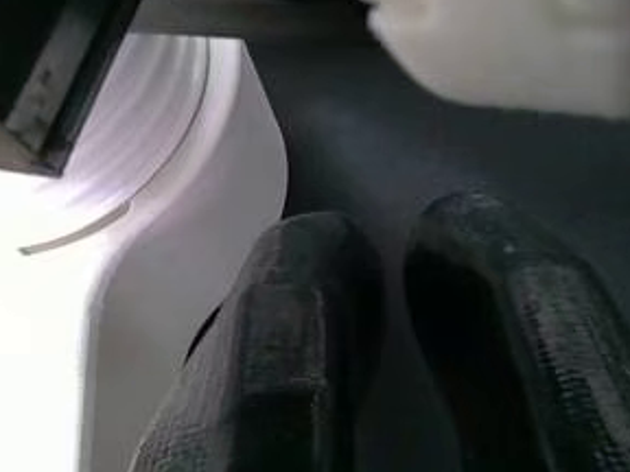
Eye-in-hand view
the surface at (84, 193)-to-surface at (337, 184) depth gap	47mm.
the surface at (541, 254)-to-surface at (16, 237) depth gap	25mm.
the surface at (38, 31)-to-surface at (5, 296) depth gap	39mm.
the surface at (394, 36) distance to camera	55mm.
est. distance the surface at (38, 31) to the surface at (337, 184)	86mm.
